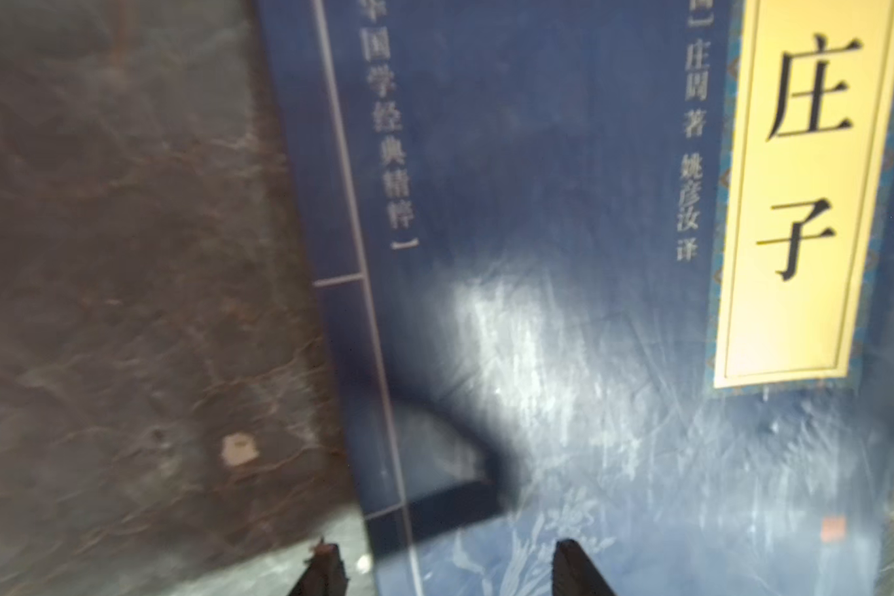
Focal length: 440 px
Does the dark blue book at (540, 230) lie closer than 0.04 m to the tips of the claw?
no

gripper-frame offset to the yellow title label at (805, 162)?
0.076 m to the right, 0.073 m up, 0.035 m forward

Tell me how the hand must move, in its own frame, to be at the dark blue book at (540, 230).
0.019 m to the right, 0.061 m up, 0.026 m forward

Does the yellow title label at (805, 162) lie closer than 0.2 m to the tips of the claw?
yes

